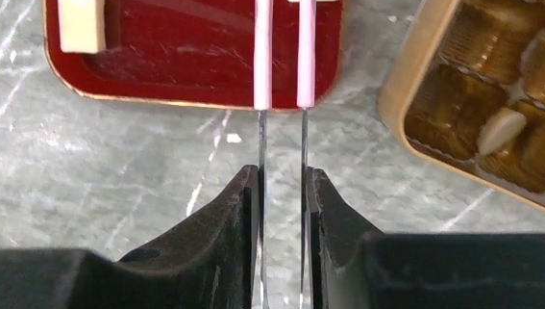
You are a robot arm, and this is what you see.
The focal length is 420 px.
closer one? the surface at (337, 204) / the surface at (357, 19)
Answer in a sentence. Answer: I'd say the surface at (337, 204).
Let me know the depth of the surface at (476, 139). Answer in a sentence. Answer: It's 0.211 m away.
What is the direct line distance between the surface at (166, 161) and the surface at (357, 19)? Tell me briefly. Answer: Estimated: 0.149 m.
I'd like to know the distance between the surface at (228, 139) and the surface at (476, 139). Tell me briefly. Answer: Roughly 0.146 m.
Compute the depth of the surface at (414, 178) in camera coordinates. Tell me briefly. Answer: 0.265 m or so.
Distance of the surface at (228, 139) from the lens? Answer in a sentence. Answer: The depth is 0.267 m.
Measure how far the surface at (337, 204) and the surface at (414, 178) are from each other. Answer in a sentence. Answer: It's about 0.178 m.
